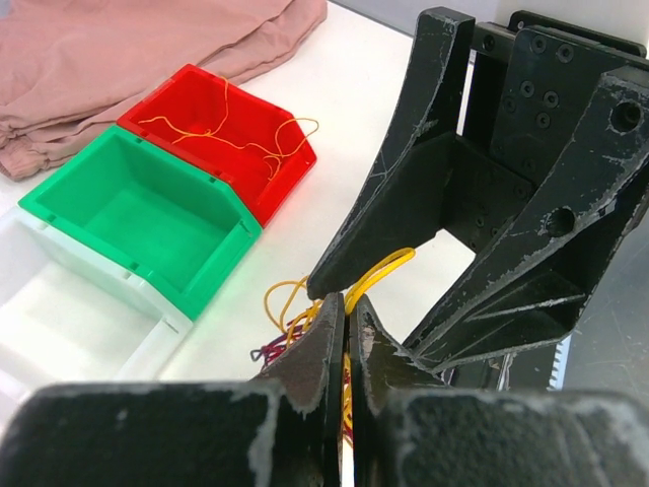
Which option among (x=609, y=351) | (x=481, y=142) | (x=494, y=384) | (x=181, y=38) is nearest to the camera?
(x=481, y=142)

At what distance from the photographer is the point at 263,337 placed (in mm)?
448

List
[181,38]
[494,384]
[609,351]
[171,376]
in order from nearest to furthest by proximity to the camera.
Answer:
[171,376]
[494,384]
[609,351]
[181,38]

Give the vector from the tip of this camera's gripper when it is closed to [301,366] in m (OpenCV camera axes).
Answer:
(-0.012, 0.005, -0.064)

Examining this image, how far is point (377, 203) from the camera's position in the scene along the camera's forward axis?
0.173 metres

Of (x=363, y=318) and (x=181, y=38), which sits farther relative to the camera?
(x=181, y=38)

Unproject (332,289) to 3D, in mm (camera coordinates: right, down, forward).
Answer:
(4, 19, 186)

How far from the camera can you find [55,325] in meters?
0.430

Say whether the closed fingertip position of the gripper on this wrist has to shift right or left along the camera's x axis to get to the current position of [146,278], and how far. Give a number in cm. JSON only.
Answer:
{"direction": "left", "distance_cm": 15.9}

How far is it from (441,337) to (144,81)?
55.2 centimetres

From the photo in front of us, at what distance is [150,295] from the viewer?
15.19 inches

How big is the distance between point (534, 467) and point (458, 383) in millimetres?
454

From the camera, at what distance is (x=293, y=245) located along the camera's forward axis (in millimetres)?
503

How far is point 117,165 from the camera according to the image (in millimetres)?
478

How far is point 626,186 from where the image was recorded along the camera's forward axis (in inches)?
4.72

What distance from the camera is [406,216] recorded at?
0.189m

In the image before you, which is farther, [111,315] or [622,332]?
[622,332]

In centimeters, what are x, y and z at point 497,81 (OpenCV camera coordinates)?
(6.8, -6.3, 16.6)

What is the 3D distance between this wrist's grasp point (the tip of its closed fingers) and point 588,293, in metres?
0.086

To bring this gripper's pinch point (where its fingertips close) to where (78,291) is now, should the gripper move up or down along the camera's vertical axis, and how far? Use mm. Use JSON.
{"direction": "down", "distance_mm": 29}

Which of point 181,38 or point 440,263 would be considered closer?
point 440,263

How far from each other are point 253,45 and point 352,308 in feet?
2.015

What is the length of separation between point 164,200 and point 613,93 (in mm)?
472

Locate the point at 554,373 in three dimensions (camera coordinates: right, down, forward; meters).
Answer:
(0.251, 0.142, 0.460)

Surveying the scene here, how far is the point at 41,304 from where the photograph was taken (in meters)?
0.438

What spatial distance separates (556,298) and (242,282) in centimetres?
36.4

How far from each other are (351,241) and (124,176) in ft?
1.314
